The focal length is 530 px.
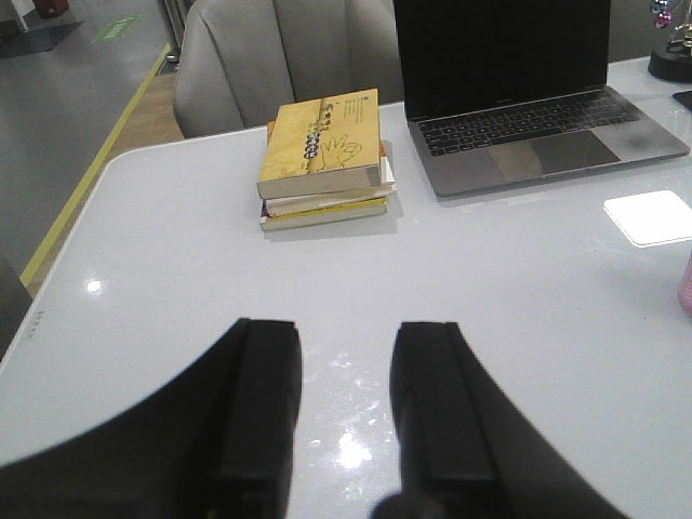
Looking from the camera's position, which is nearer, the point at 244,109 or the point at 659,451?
the point at 659,451

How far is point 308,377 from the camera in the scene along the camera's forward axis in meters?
0.461

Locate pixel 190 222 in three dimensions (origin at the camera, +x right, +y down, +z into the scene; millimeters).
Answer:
(-201, -17, 682)

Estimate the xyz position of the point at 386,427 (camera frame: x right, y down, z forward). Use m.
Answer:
(0.031, 0.149, 0.413)

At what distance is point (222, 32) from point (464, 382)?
1.076 meters

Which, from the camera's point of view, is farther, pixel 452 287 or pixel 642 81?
pixel 642 81

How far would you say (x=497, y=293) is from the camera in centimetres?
50.6

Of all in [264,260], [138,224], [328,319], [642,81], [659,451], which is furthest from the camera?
[642,81]

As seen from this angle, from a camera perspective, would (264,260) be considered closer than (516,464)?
No

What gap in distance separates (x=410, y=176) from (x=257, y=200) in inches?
7.99

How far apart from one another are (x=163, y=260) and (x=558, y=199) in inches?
18.19

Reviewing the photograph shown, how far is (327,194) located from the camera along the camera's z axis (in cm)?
62.2

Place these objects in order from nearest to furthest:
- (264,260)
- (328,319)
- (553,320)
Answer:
1. (553,320)
2. (328,319)
3. (264,260)

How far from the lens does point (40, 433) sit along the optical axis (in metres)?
0.458

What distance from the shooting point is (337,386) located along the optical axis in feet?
1.474

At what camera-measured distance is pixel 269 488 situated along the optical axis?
73 millimetres

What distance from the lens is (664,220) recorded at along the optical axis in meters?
0.553

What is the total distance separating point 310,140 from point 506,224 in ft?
0.858

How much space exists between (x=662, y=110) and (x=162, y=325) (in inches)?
27.42

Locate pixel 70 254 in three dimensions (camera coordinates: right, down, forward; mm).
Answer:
(-343, 24, 663)

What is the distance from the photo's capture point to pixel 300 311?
0.525 m

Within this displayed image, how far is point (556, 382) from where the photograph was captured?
1.389 feet

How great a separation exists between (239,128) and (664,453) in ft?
3.057
